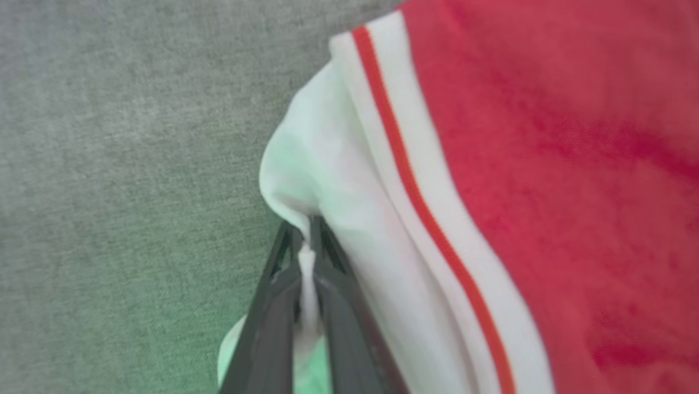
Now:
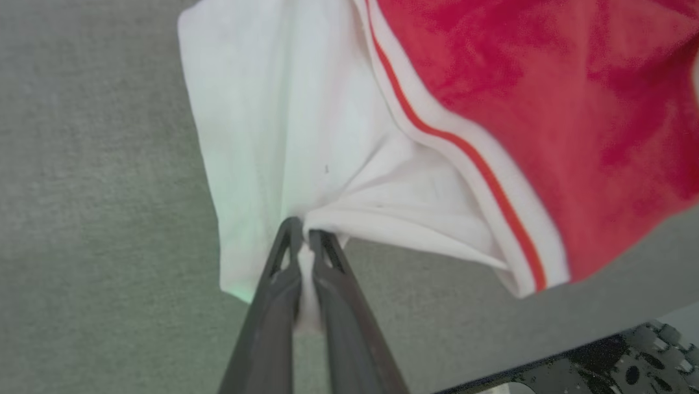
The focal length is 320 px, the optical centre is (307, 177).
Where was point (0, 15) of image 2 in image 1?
[21, 329]
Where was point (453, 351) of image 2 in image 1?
out of view
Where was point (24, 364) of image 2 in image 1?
out of view
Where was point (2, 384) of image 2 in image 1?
out of view
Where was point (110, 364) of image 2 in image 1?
out of view
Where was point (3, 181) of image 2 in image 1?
out of view
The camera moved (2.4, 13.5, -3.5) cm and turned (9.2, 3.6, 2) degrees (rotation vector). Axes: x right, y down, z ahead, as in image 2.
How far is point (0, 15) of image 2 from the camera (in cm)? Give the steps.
In image 1: (21, 329)
Lens distortion: too large to triangulate
Depth by eye ≈ 12.2 cm
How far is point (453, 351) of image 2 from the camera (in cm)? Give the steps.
In image 1: out of view, so can't triangulate
Depth by eye ≈ 14.2 cm
